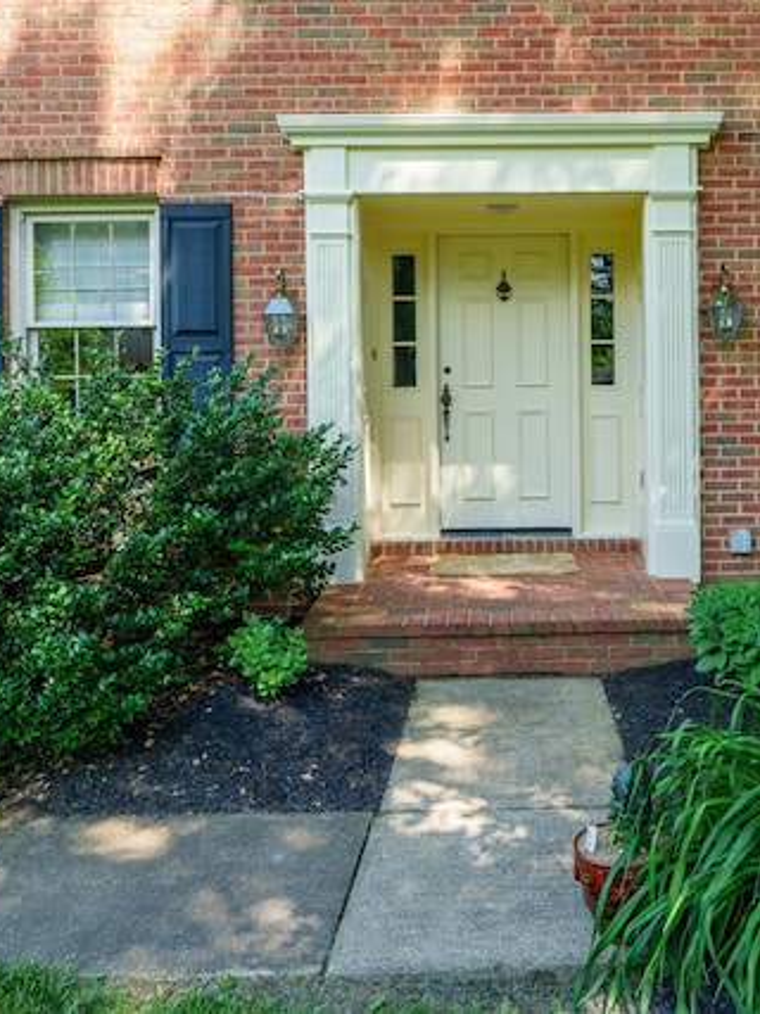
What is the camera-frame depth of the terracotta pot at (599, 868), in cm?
310.8
